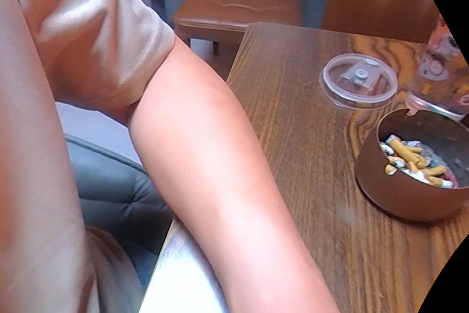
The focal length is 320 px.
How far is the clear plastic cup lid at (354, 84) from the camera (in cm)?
36.4
